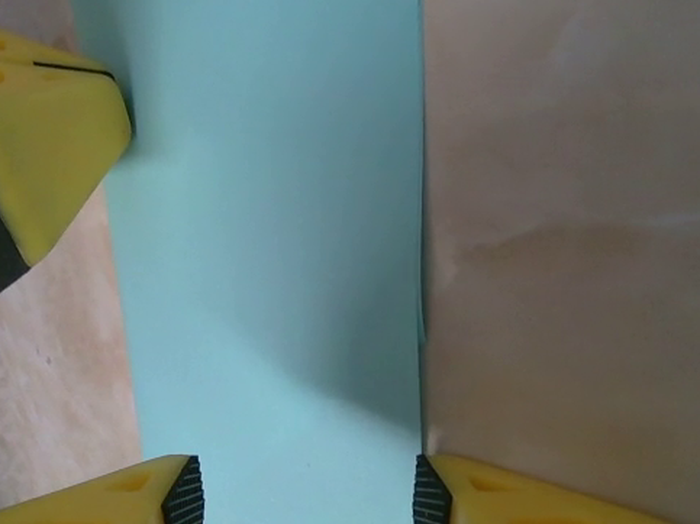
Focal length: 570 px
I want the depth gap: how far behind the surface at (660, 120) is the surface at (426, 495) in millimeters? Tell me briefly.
Around 28 mm deeper.
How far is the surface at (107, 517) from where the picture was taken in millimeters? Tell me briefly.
It's 67 mm away.
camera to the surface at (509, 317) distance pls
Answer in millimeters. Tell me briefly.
79 mm from the camera.
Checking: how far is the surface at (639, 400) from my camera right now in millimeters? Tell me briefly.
Roughly 70 mm from the viewpoint.
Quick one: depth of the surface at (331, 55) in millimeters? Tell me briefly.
Looks like 86 mm.
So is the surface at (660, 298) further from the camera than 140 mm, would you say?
Nope
